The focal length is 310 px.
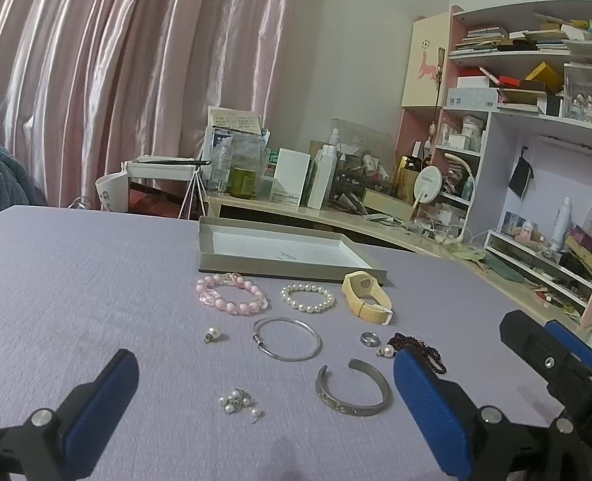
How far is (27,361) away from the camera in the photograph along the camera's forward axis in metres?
0.161

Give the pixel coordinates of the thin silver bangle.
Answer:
(287, 338)

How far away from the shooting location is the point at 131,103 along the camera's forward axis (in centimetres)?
102.5

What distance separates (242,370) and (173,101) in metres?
1.138

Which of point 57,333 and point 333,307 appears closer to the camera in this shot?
point 57,333

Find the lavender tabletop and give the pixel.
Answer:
[19,291]

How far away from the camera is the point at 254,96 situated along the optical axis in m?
1.196

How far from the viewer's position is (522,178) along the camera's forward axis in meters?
1.014

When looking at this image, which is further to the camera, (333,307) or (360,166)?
(360,166)

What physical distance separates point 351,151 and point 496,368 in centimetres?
112.4

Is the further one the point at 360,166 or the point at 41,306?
the point at 360,166

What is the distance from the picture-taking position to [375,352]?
0.307m

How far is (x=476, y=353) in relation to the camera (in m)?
0.343

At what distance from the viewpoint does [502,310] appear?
52.9cm

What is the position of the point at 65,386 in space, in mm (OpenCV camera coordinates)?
(-167, 104, 158)

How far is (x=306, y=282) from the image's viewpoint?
0.445 m

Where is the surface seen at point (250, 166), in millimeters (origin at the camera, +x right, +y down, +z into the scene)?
(-149, -250, 1015)

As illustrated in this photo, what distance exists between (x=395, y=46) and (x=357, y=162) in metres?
0.737

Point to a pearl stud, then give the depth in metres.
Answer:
[386,352], 0.301 metres

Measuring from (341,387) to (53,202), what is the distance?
4.356 ft
